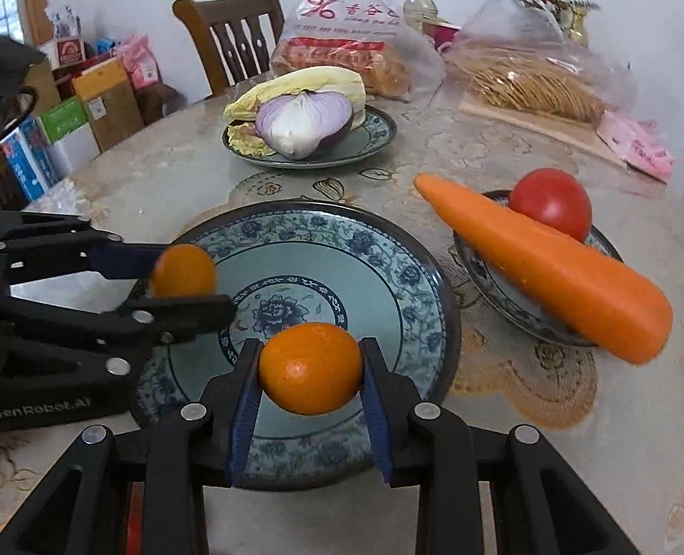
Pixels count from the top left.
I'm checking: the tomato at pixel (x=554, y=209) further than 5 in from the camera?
Yes.
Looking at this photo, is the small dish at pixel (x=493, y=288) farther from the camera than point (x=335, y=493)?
Yes.
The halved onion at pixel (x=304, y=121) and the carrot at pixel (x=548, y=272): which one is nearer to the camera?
The carrot.
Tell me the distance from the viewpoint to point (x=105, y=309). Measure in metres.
0.180 m.
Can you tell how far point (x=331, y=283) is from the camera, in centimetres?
19.2 cm.
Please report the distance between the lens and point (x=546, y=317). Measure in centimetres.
17.1 cm.
